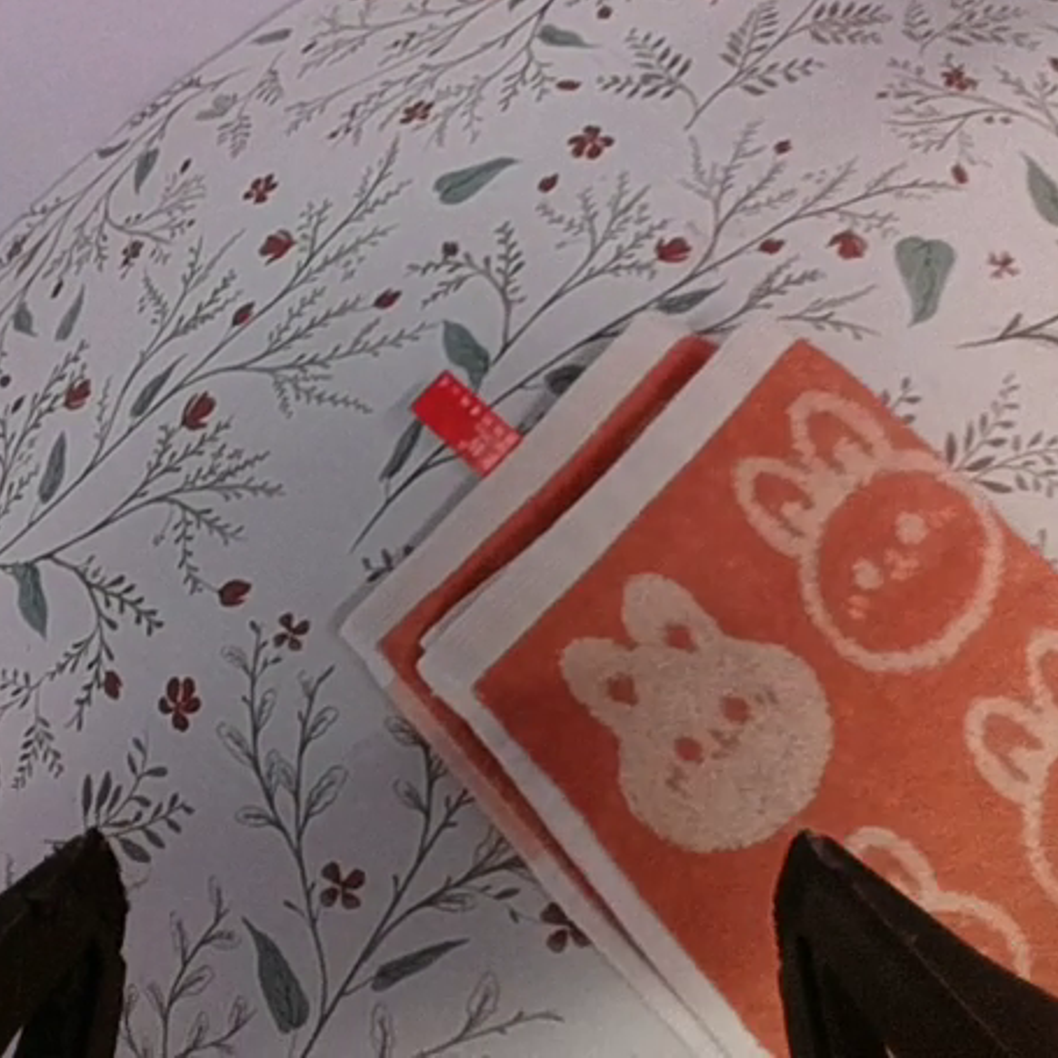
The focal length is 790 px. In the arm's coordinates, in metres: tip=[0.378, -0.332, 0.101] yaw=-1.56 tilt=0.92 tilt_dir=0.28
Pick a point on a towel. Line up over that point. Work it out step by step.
Towel: pixel (782, 628)
Where the gripper would land: (574, 861)
Offset right in the picture ≈ 0.053 m
Offset up in the picture ≈ 0.048 m
Picture right, in the arm's axes = (cos(yaw), sin(yaw)) = (cos(-1.56), sin(-1.56)) = (0.011, -1.000)
Picture up, in the arm's axes = (-sin(yaw), cos(yaw)) = (1.000, 0.011)
Move = offset right · picture right + offset up · picture up = 0.053 · (0.011, -1.000) + 0.048 · (1.000, 0.011) = (0.049, -0.052) m
Target = tip + move = (0.378, -0.332) + (0.049, -0.052) = (0.427, -0.384) m
Distance to move = √(0.049² + (-0.052)²) = 0.071 m
Already lined up (within 0.02 m)? 0.071 ≥ 0.02, so no
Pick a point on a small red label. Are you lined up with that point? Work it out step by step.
Small red label: pixel (449, 408)
Where the gripper would land: (574, 861)
Offset right in the picture ≈ -0.026 m
Offset up in the picture ≈ 0.117 m
Picture right, in the arm's axes = (cos(yaw), sin(yaw)) = (cos(-1.56), sin(-1.56)) = (0.011, -1.000)
Picture up, in the arm's axes = (-sin(yaw), cos(yaw)) = (1.000, 0.011)
Move = offset right · picture right + offset up · picture up = -0.026 · (0.011, -1.000) + 0.117 · (1.000, 0.011) = (0.117, 0.027) m
Target = tip + move = (0.378, -0.332) + (0.117, 0.027) = (0.495, -0.305) m
Distance to move = √(0.117² + 0.027²) = 0.120 m
Lined up (within 0.02 m)? 0.120 ≥ 0.02, so no
